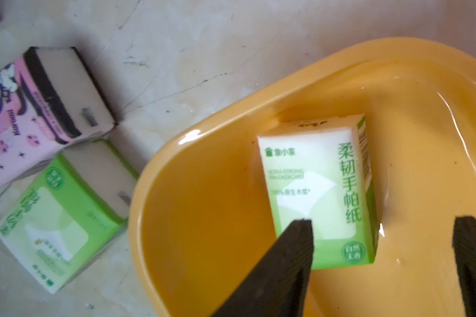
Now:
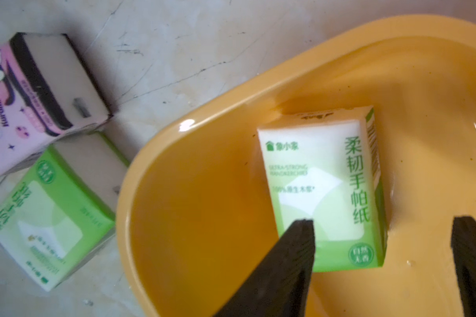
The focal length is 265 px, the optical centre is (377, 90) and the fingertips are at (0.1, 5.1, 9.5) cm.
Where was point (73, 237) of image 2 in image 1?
[80, 240]
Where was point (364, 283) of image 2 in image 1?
[356, 280]
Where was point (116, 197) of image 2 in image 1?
[125, 200]
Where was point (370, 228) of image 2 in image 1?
[361, 228]
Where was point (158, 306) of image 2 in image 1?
[167, 302]
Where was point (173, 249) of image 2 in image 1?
[179, 248]
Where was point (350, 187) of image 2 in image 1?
[343, 189]
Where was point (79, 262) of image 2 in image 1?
[83, 265]
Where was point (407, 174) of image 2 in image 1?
[396, 177]
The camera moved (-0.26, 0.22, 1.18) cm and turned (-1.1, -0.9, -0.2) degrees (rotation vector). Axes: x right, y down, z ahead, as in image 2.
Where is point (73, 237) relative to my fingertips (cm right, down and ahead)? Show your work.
In image 1: (80, 240)
Lens distortion: small
Corrected for the turn = (80, 240) rotated by (1.1, 0.9, 0.2) degrees = (92, 230)
Parallax in x = 92 - 73 = 19 px
Pixels from centre = 92 - 377 = -285 px
Depth = (focal length * move right - pixels from centre * move ahead) / parallax = (265 * (-0.26) - (-285) * 1.18) / 19 = (-68.9 - (-336.3)) / 19 = 267.4 / 19 = 14.1 cm
Right of the camera: about -16.2 cm
Down from the camera: about 7.3 cm
Offset = (right, down, depth) - fingertips = (-16.2, 7.3, 14.1) - (0.1, 5.1, 9.5) = (-16.3, 2.2, 4.6) cm
Between the fingers? no
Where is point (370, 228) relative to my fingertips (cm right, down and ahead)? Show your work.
In image 1: (361, 228)
Lens distortion: small
Corrected for the turn = (361, 228) rotated by (1.1, 0.9, 0.2) degrees = (365, 221)
Parallax in y = 221 - 228 = -7 px, too small to triangulate
Depth by eye: about 12.3 cm
Right of the camera: about -0.4 cm
Down from the camera: about 6.0 cm
Offset = (right, down, depth) - fingertips = (-0.4, 6.0, 12.3) - (0.1, 5.1, 9.5) = (-0.5, 0.9, 2.8) cm
Between the fingers? no
